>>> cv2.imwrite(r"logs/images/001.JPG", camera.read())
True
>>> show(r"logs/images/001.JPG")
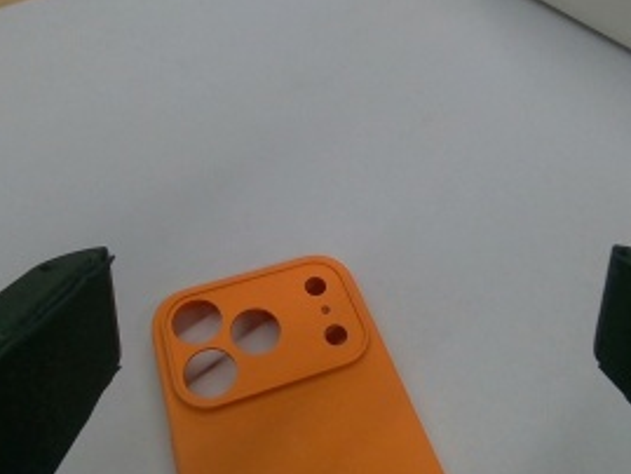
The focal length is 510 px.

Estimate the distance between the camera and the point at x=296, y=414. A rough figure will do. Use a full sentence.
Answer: Along the camera's viewing axis, the point at x=296, y=414 is 16 cm out.
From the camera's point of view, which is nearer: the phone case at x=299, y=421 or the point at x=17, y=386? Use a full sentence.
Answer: Of the phone case at x=299, y=421 and the point at x=17, y=386, the one in front from the camera's view is the point at x=17, y=386.
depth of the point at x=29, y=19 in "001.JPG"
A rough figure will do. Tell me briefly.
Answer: The depth of the point at x=29, y=19 in "001.JPG" is 29 cm.
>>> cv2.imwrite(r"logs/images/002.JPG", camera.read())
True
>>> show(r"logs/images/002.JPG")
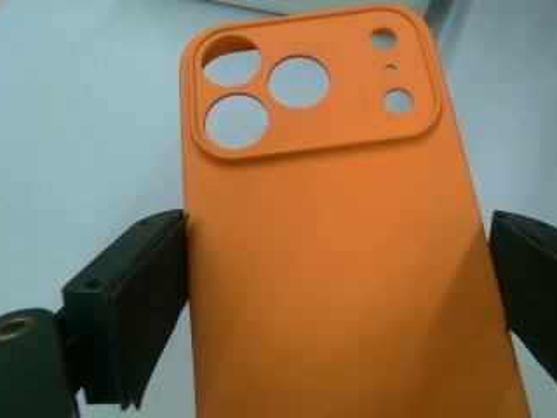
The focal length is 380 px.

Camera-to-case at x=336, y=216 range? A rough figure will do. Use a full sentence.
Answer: In this image, the depth of the case at x=336, y=216 is roughly 9 cm.
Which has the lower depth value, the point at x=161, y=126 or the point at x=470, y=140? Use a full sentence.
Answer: Looking at the point at x=161, y=126 and the point at x=470, y=140, what sits nearer the lens is the point at x=470, y=140.
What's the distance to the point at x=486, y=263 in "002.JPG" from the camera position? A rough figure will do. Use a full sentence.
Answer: The distance from the camera to the point at x=486, y=263 in "002.JPG" is 8 cm.
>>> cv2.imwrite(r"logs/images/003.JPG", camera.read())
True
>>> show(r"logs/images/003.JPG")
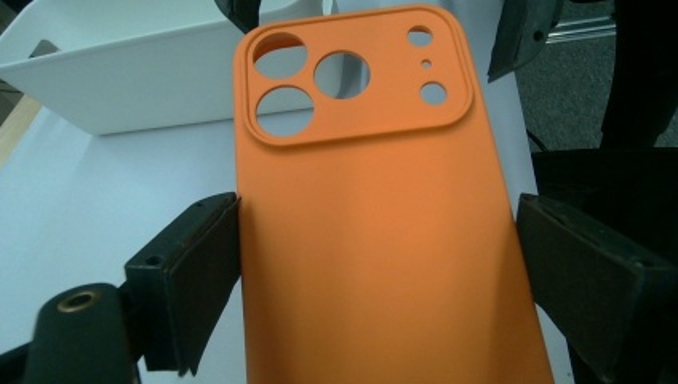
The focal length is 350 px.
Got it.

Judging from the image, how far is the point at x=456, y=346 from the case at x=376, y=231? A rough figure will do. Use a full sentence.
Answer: The Euclidean distance from the point at x=456, y=346 to the case at x=376, y=231 measures 3 cm.
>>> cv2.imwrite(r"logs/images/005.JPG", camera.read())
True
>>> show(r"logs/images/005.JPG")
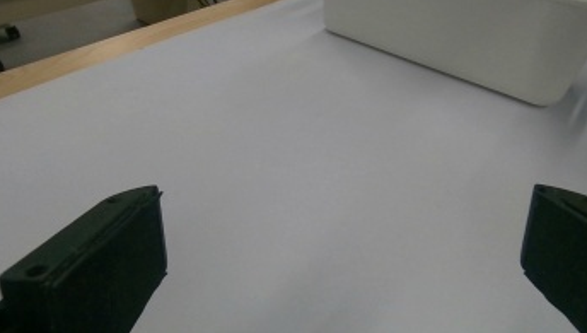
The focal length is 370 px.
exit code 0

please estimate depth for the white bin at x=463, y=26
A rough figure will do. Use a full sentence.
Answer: By my estimate, the white bin at x=463, y=26 is 33 cm from the camera.
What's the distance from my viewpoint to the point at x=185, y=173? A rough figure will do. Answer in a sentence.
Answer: The camera's distance to the point at x=185, y=173 comes out to 26 cm.
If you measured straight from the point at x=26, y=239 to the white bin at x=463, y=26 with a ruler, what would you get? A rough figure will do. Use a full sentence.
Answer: The distance separating the point at x=26, y=239 and the white bin at x=463, y=26 is roughly 37 cm.
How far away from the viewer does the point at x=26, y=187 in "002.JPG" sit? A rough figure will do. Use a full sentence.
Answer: The camera sees the point at x=26, y=187 in "002.JPG" at a depth of 25 cm.
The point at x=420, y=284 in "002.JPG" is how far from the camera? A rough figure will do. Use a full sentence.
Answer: The distance between the lens and the point at x=420, y=284 in "002.JPG" is 8 cm.
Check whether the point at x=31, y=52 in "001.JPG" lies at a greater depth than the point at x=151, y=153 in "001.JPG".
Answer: Yes
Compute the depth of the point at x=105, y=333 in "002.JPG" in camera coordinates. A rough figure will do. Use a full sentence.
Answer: The z-distance from the camera to the point at x=105, y=333 in "002.JPG" is 6 cm.
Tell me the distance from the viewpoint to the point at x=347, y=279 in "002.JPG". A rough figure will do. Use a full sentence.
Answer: The estimated depth of the point at x=347, y=279 in "002.JPG" from the camera is 8 cm.
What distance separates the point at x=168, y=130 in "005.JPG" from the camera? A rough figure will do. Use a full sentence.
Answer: The depth at the point at x=168, y=130 in "005.JPG" is 30 cm.
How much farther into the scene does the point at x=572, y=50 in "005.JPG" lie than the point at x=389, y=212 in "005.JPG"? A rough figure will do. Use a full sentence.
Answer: Relative to the point at x=389, y=212 in "005.JPG", the point at x=572, y=50 in "005.JPG" is further back by 5 cm.
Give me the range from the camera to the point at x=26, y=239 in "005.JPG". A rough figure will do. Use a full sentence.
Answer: The picture puts the point at x=26, y=239 in "005.JPG" at a depth of 22 cm.
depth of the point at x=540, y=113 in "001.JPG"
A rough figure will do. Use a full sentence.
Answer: Along the camera's viewing axis, the point at x=540, y=113 in "001.JPG" is 27 cm out.
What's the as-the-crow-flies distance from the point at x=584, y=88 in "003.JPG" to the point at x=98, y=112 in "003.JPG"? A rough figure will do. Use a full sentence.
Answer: The straight-line distance between the point at x=584, y=88 in "003.JPG" and the point at x=98, y=112 in "003.JPG" is 117 cm.
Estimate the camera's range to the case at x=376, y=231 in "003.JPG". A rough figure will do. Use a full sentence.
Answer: The z-distance from the camera to the case at x=376, y=231 in "003.JPG" is 9 cm.
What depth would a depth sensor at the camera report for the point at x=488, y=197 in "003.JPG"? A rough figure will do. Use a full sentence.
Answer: Looking through the camera, the point at x=488, y=197 in "003.JPG" is about 9 cm away.
